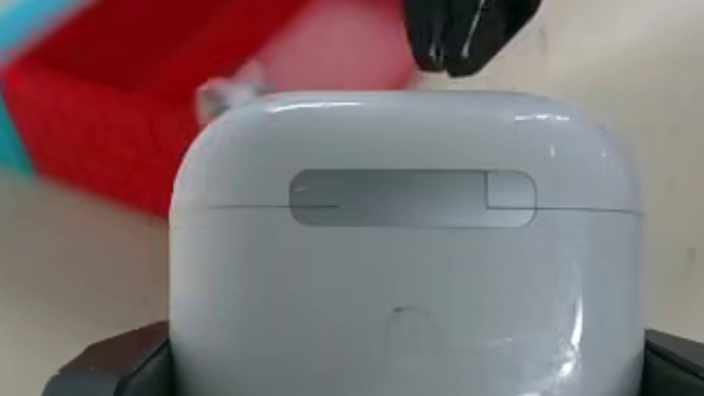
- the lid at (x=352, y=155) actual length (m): 0.049
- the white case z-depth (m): 0.089
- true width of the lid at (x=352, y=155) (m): 0.014
